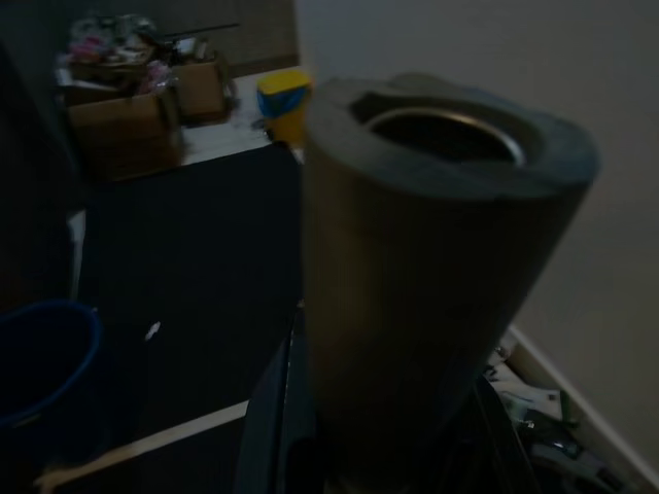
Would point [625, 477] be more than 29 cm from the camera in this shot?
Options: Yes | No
Yes

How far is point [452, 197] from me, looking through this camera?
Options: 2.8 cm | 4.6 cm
4.6 cm

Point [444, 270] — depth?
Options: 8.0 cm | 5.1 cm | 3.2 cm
5.1 cm

